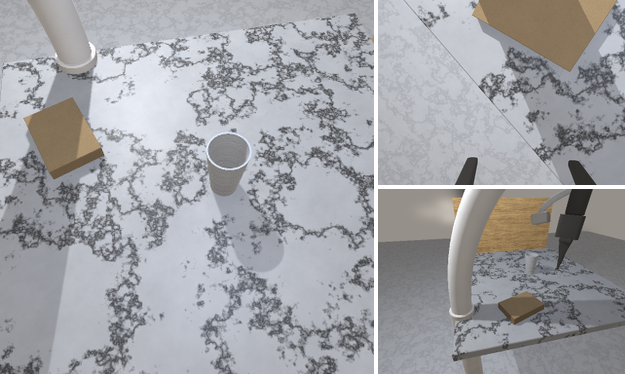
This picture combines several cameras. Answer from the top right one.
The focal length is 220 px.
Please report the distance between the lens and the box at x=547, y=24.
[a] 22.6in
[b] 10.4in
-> [b]
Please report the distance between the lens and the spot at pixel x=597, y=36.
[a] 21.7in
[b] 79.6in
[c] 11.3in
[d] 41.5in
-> [c]
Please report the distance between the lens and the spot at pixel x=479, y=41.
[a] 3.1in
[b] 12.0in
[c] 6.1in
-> [b]
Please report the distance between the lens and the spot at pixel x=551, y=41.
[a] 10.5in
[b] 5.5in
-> [a]
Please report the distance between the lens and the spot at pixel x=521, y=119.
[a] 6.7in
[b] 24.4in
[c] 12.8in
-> [c]
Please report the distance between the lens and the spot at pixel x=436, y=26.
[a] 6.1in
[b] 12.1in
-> [b]
